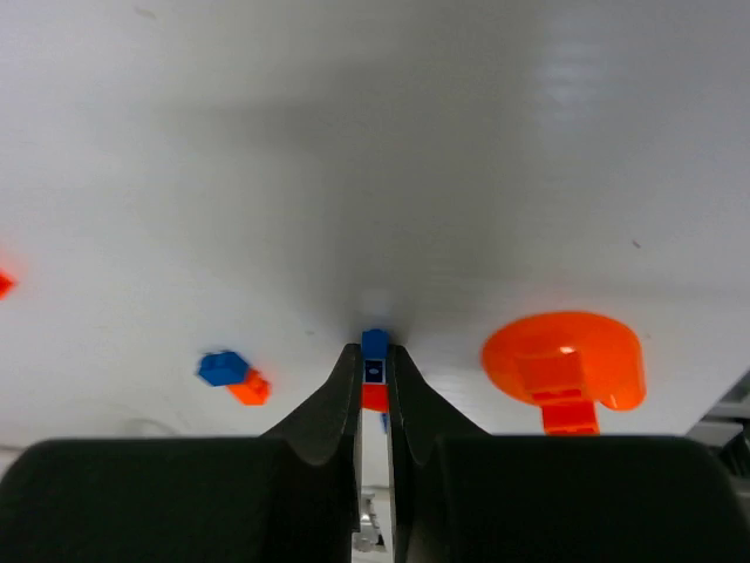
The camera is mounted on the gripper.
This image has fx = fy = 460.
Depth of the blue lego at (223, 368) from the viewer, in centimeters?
Roughly 16.3 centimeters.

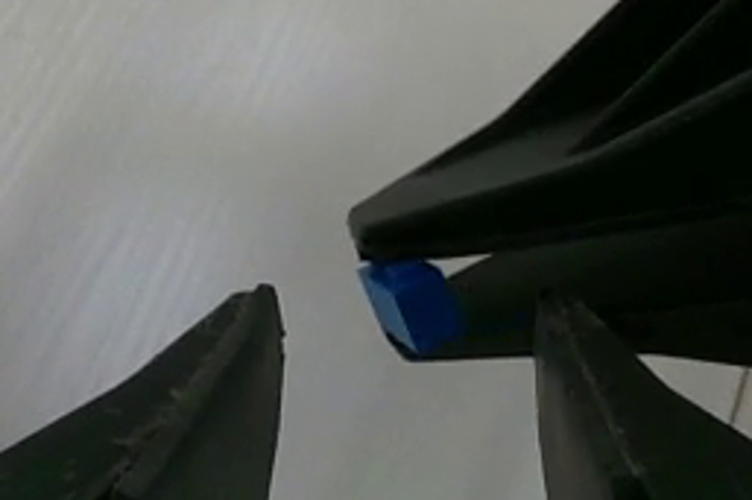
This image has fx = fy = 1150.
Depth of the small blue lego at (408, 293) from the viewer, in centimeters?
Roughly 15.9 centimeters.

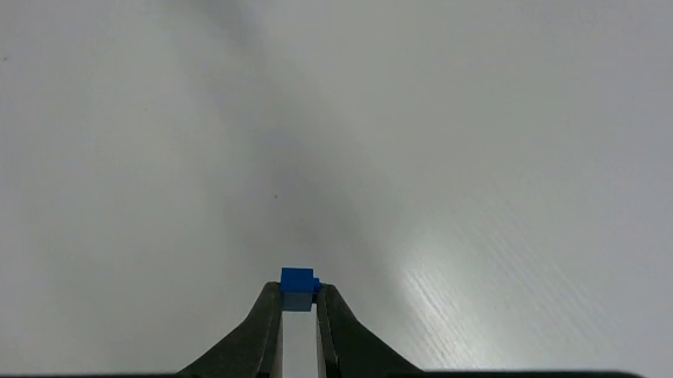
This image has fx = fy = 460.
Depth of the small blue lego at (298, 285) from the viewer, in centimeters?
Roughly 13.4 centimeters.

